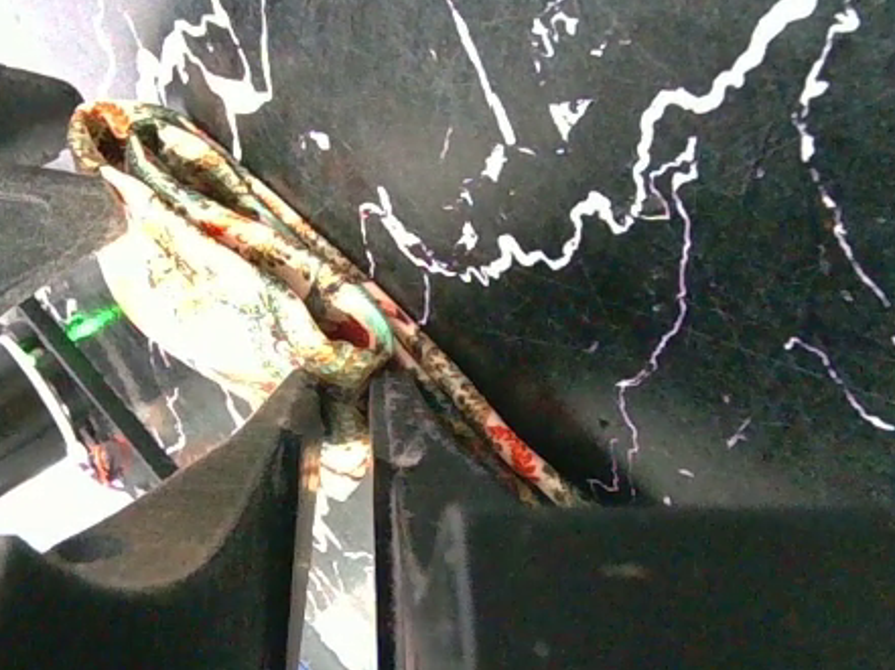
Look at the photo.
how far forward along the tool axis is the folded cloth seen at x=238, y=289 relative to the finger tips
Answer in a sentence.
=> For the fingertips to be even with the folded cloth seen at x=238, y=289, the arm must advance 1.5cm.
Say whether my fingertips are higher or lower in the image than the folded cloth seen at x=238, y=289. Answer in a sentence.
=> In the image, the fingertips appear lower than the folded cloth seen at x=238, y=289.
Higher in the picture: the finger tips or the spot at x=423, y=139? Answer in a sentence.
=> In the picture, the spot at x=423, y=139 appears higher than the finger tips.
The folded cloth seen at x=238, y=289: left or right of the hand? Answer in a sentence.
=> Relative to my fingers, the folded cloth seen at x=238, y=289 is on my left.
